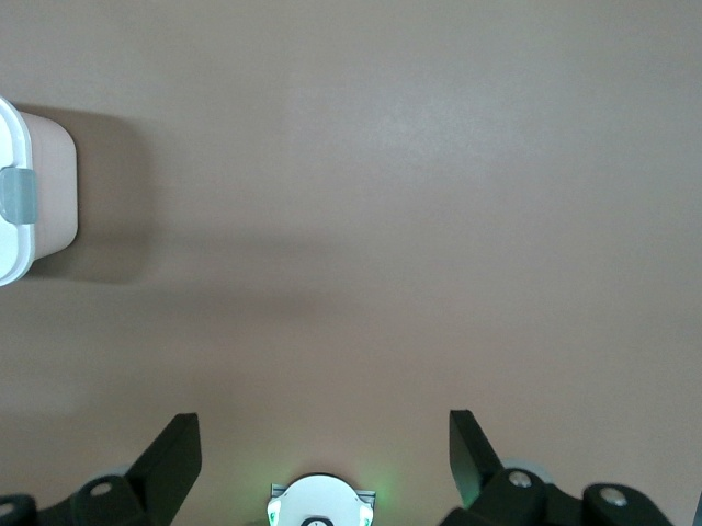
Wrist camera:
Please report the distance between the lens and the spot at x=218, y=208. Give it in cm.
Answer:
Roughly 64.8 centimetres.
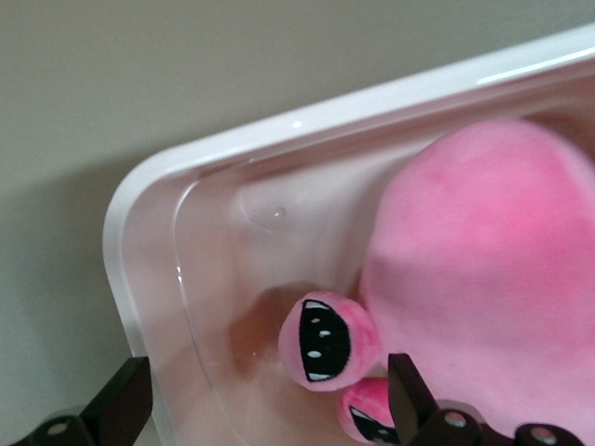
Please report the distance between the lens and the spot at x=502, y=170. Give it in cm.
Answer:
Roughly 19.1 centimetres.
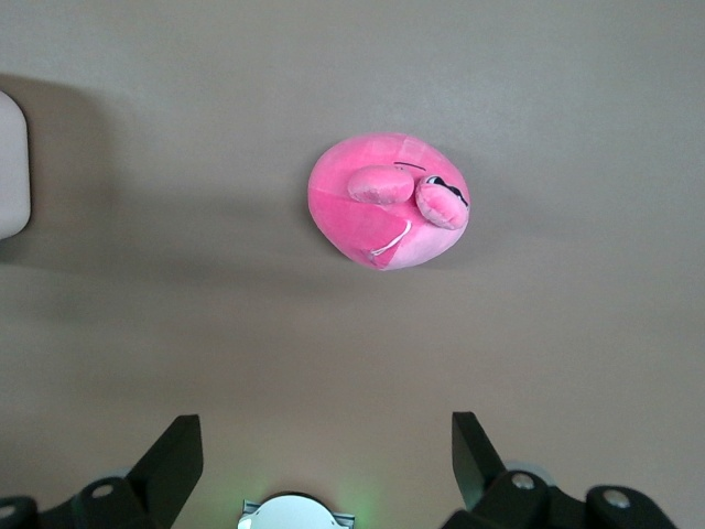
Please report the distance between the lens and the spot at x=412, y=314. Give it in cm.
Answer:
Roughly 60.6 centimetres.
